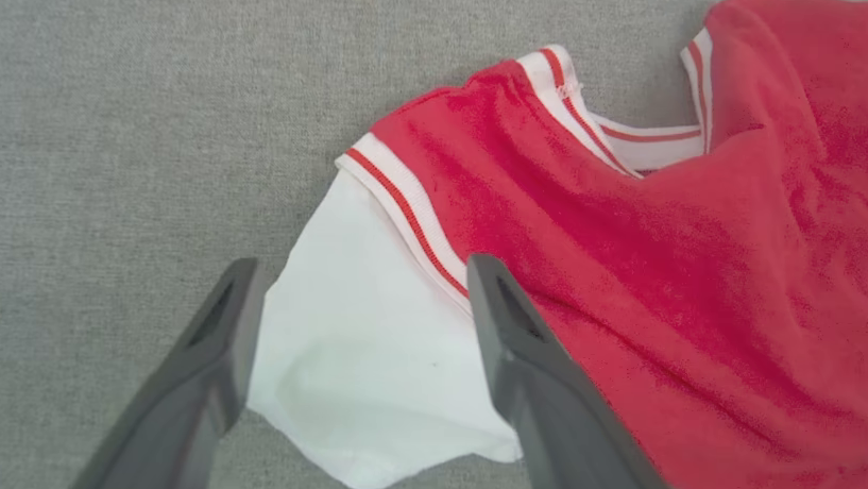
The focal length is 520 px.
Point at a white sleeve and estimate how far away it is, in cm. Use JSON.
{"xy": [369, 386], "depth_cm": 16.8}
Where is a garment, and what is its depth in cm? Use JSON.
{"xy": [836, 397], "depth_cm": 16.8}
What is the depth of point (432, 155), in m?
0.189
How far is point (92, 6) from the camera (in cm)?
22.3
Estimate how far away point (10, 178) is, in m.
0.198
